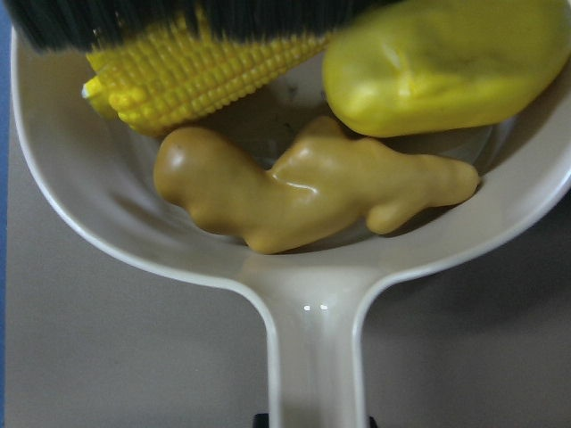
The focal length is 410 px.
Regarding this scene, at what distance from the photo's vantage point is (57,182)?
0.535ft

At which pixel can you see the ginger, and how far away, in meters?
(303,186), 0.169 meters

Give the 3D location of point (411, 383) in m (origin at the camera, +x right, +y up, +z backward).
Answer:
(0.058, -0.078, -0.193)

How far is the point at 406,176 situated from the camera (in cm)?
16.5

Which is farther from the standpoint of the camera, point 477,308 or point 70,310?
point 70,310

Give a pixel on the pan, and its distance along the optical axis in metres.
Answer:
[312,312], 0.154 metres

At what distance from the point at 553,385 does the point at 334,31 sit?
180 mm

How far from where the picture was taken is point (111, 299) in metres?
0.210

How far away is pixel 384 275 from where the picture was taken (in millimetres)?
157

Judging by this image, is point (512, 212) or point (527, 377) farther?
point (527, 377)

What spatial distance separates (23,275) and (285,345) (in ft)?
0.510

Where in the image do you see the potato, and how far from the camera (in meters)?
(446, 66), 0.143 meters

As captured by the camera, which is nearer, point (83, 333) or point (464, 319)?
point (464, 319)

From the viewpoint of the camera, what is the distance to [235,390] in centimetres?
20.2

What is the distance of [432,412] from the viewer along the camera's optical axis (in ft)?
0.628

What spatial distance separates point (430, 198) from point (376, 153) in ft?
0.097

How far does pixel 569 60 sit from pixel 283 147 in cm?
12.1

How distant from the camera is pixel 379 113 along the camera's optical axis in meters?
0.151

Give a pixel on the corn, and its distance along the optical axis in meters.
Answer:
[196, 76], 0.159 meters

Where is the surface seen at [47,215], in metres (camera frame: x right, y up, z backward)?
(-0.123, 0.001, -0.214)

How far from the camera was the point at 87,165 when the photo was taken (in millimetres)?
179
